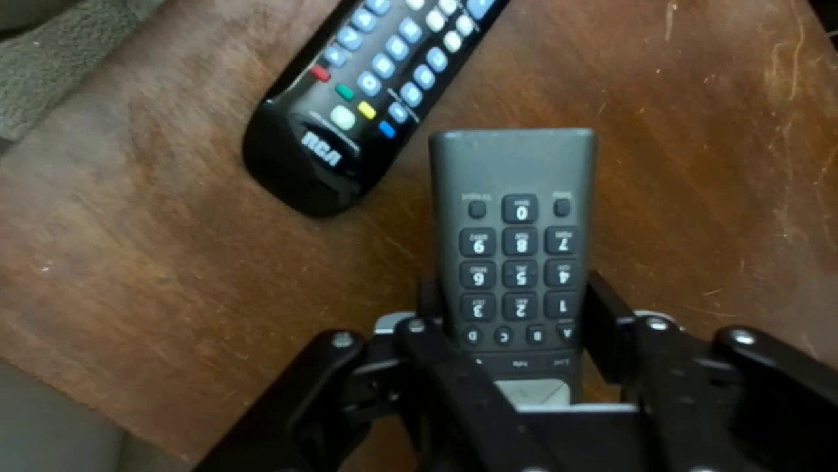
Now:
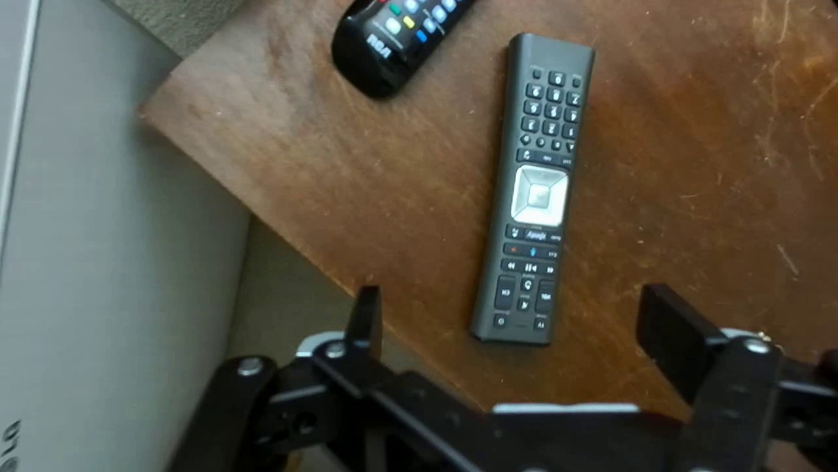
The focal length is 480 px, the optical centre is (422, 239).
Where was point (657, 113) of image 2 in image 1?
[675, 195]
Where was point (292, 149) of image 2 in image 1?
[186, 310]
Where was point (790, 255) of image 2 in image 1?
[812, 342]
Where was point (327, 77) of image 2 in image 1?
[237, 191]
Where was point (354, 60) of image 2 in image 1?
[281, 164]
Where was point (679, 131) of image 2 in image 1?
[698, 214]
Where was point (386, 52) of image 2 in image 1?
[334, 158]
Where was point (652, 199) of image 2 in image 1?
[675, 302]
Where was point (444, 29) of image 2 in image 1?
[418, 115]
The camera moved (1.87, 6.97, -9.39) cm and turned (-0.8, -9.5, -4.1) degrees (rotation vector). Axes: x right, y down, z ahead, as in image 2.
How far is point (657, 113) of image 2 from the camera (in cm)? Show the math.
In image 1: (675, 195)
Lens distortion: small
Corrected for the turn = (675, 195) rotated by (0.8, 9.5, 4.1) degrees = (791, 206)
Parallax in x = 791 − 657 = 134 px
Pixels from centre = 791 − 422 = 369 px
Depth = (focal length × move right − pixels from centre × move ahead) / parallax = (480 × 1.87 − 369 × (-9.39)) / 134 = (897.6 − (-3464.91)) / 134 = 4362.51 / 134 = 32.6 cm
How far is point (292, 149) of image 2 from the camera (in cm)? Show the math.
In image 1: (186, 310)
Lens distortion: small
Corrected for the turn = (186, 310) rotated by (0.8, 9.5, 4.1) degrees = (275, 286)
Parallax in y = 286 − 149 = 137 px
Pixels from centre = 286 − 239 = 47 px
Depth = (focal length × move down − pixels from centre × move ahead) / parallax = (480 × 6.97 − 47 × (-9.39)) / 137 = (3345.6 − (-441.33)) / 137 = 3786.93 / 137 = 27.6 cm
